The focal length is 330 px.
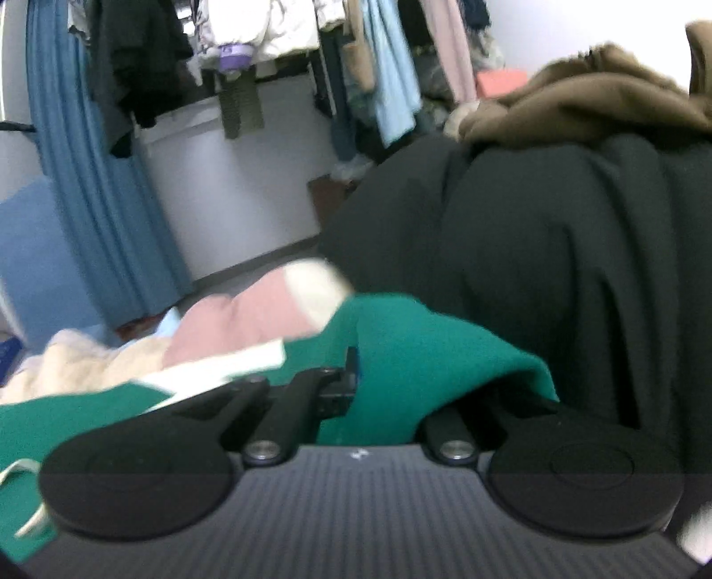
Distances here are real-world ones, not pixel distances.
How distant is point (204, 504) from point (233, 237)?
84.09 inches

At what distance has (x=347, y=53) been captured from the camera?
3.664ft

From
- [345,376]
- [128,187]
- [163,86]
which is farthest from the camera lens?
[128,187]

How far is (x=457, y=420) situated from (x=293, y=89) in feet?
7.25

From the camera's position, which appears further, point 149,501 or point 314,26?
point 314,26

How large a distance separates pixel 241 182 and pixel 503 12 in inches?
81.74

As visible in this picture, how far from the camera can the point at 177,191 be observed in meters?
1.75

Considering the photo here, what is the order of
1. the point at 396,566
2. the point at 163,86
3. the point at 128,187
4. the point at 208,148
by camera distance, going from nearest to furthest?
the point at 396,566 → the point at 163,86 → the point at 128,187 → the point at 208,148

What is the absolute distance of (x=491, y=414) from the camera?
6.8 centimetres

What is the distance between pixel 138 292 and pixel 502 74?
2466mm

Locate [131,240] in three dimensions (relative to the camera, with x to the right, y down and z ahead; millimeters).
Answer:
(-1209, -226, 1439)

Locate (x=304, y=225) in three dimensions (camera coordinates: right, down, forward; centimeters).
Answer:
(-38.4, -38.4, 217.8)

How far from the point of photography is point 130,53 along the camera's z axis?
0.61 metres

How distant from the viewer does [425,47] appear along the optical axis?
4.398ft

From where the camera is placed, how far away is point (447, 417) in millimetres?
70

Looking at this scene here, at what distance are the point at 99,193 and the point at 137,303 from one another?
0.64m

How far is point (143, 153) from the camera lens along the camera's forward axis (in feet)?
5.00

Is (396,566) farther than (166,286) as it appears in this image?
No

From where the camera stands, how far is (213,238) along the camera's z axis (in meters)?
1.94

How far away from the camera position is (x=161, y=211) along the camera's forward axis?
161.1 cm

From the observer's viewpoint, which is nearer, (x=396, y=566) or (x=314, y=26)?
(x=396, y=566)

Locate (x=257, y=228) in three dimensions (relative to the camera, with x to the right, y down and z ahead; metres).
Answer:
(-0.672, -0.350, 2.048)

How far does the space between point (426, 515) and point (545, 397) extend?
0.171 ft
